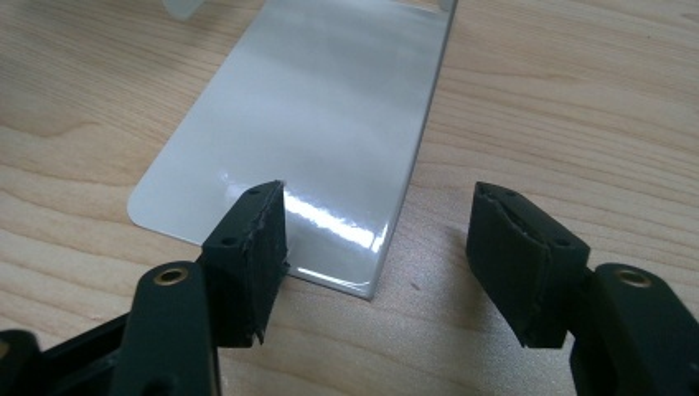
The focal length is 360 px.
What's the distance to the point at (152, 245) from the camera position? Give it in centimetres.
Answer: 11.0 cm.
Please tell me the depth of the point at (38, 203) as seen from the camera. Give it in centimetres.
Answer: 11.8 cm.
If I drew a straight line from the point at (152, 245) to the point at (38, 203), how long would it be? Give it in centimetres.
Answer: 4.5 cm.
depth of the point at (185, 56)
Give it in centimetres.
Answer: 15.2 cm.
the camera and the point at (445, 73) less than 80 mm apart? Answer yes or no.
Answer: No.
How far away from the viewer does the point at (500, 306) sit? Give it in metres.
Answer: 0.079 m.
